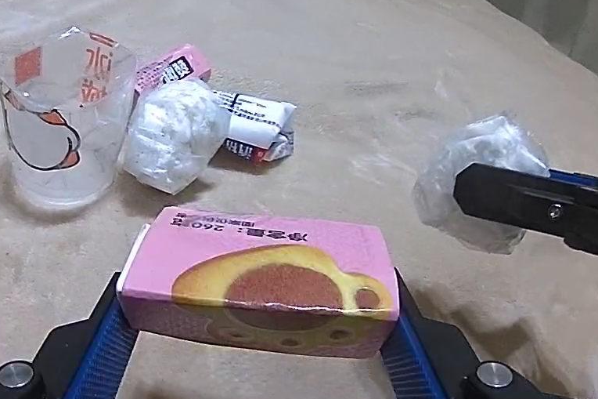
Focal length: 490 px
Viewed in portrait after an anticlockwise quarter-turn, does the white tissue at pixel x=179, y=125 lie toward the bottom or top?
Bottom
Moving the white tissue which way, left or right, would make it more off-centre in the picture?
Left
